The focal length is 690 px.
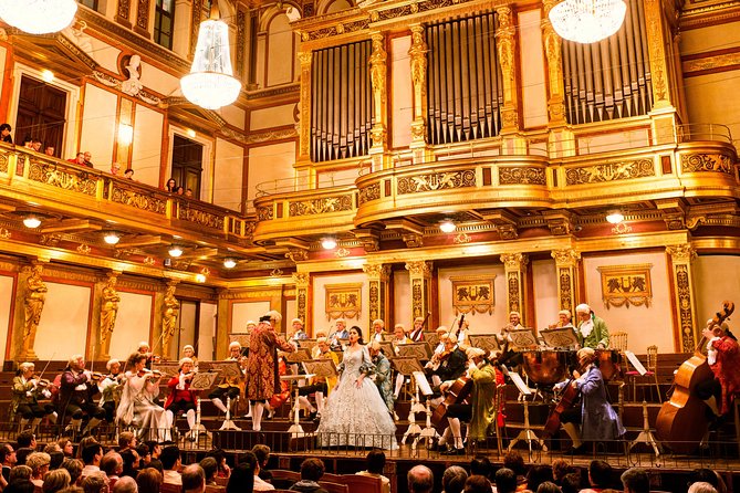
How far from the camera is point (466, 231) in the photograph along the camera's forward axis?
15.3 m

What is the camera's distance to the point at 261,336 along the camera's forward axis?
9094 millimetres

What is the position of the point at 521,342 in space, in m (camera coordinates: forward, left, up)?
(9.93, -2.18, -1.38)

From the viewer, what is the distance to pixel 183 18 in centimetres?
2002

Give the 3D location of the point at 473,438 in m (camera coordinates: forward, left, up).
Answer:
(8.27, -1.25, -2.30)

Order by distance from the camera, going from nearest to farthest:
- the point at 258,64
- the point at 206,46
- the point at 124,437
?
the point at 124,437, the point at 206,46, the point at 258,64

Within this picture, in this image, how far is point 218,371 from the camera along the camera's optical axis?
9414mm

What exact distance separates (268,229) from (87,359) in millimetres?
5356

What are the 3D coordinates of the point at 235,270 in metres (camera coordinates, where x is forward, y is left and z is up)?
(20.56, 4.02, -0.71)

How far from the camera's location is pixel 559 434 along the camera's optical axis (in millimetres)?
8836

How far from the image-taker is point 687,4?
1620 centimetres

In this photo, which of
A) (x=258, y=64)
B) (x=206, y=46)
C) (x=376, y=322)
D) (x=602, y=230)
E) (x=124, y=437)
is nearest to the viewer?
(x=124, y=437)

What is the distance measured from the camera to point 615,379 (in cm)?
909

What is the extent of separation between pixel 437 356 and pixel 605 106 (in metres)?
7.77

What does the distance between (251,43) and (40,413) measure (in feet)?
46.4

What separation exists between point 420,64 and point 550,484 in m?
13.1

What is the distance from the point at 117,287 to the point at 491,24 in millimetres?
11128

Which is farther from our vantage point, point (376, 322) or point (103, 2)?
point (103, 2)

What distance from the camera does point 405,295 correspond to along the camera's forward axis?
16.1 metres

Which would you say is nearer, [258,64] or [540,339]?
[540,339]

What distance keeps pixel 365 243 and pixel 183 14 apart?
9.34 m

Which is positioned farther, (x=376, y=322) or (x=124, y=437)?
(x=376, y=322)

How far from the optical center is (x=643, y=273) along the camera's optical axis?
45.6 ft
